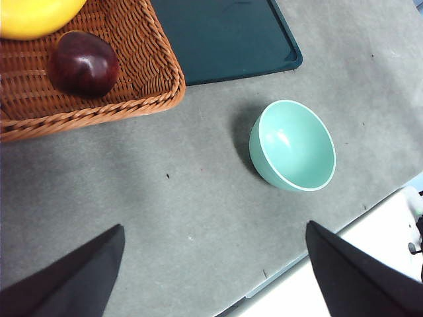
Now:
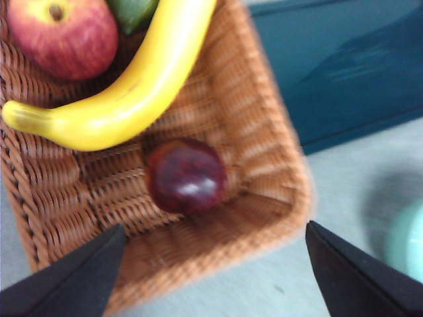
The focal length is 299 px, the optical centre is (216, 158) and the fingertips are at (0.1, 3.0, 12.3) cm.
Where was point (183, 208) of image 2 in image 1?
[79, 80]
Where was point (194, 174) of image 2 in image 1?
[89, 51]
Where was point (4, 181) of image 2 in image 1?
out of view
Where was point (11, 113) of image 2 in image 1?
out of view
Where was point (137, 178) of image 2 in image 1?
[40, 77]
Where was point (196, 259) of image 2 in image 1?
[91, 110]
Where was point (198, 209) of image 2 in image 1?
[93, 80]
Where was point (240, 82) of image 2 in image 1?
[131, 8]
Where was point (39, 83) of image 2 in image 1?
out of view
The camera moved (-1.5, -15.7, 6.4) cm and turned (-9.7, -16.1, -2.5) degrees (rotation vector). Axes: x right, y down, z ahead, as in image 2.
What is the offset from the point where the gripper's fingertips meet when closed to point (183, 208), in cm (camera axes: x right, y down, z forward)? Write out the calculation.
Same point in image 1: (79, 80)
Lens distortion: small
Corrected for the turn = (79, 80) rotated by (9.7, 16.1, 2.5) degrees = (171, 28)
Disparity in y = 28 - 208 = -180 px
Pixels from centre = 28 - 158 = -130 px
Depth = (focal length * move down - pixels from centre * move ahead) / disparity = (299 * (-15.7) - (-130) * 6.4) / (-180) = (-4694.3 - (-832)) / (-180) = -3862.3 / (-180) = 21.5 cm
Right of the camera = (x - centre x) * depth / focal length = (183 - 216) * 21.5 / 299 = -2.4 cm
Down from the camera = (y - centre y) * depth / focal length = (208 - 158) * 21.5 / 299 = 3.6 cm
Offset = (right, down, depth) - fingertips = (-2.4, 3.6, 21.5) - (0.1, 3.0, 12.3) = (-2.5, 0.6, 9.2) cm
Between the fingers? no
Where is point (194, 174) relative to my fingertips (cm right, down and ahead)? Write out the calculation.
Same point in image 1: (89, 51)
Lens distortion: small
Corrected for the turn = (89, 51) rotated by (9.7, 16.1, 2.5) degrees = (180, -4)
Disparity in y = -4 - 174 = -178 px
Pixels from centre = -4 - 158 = -162 px
Depth = (focal length * move down - pixels from centre * move ahead) / disparity = (299 * (-15.7) - (-162) * 6.4) / (-178) = (-4694.3 - (-1036.8)) / (-178) = -3657.5 / (-178) = 20.5 cm
Right of the camera = (x - centre x) * depth / focal length = (194 - 216) * 20.5 / 299 = -1.5 cm
Down from the camera = (y - centre y) * depth / focal length = (174 - 158) * 20.5 / 299 = 1.1 cm
Offset = (right, down, depth) - fingertips = (-1.5, 1.1, 20.5) - (0.1, 3.0, 12.3) = (-1.6, -1.9, 8.2) cm
Between the fingers? no
